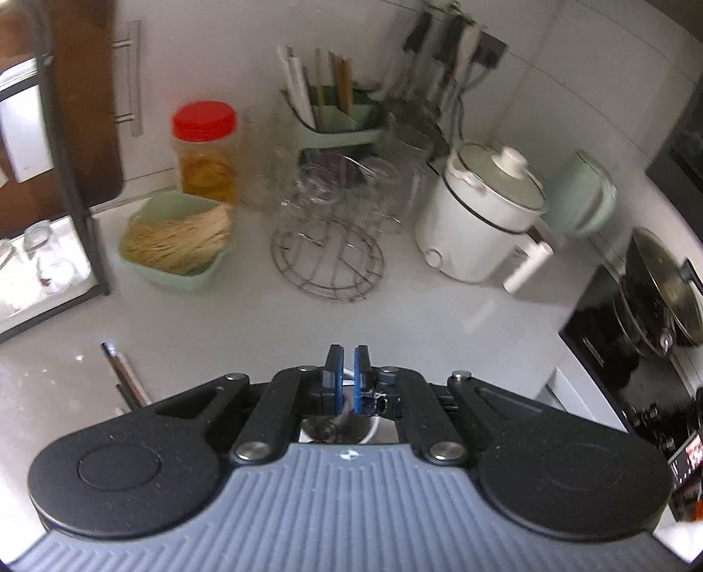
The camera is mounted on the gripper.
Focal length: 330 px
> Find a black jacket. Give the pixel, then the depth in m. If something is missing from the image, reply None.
None
> Locate a noodle basket with one point. If something is missing from the image, reply None.
(175, 255)
> Range to the point at (572, 366)? No need to be exact.
0.49m
> Locate a cooker and estimate the distance from the camera (m). If something is missing from the image, reply None.
(478, 224), 0.44m
